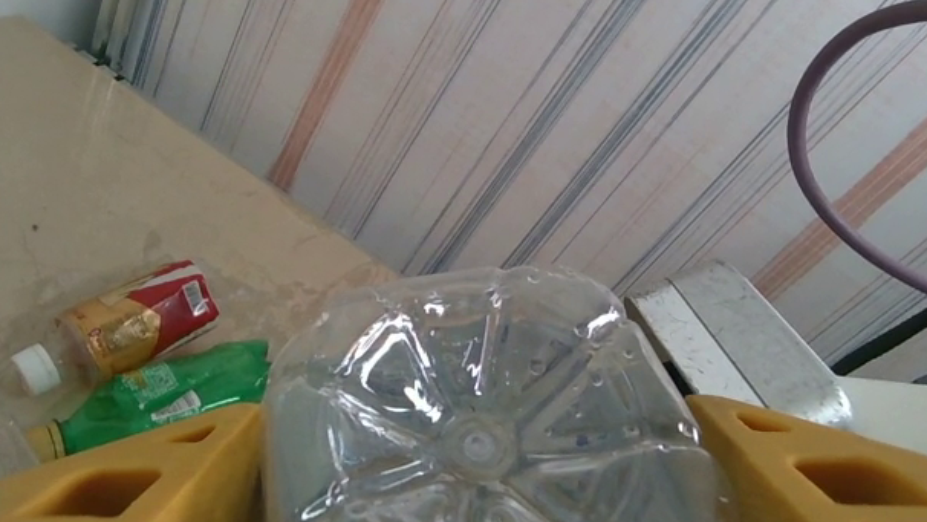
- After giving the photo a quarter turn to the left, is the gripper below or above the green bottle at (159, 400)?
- Above.
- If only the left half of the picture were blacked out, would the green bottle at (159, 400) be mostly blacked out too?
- Yes.
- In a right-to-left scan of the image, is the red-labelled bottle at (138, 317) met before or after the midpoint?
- After.
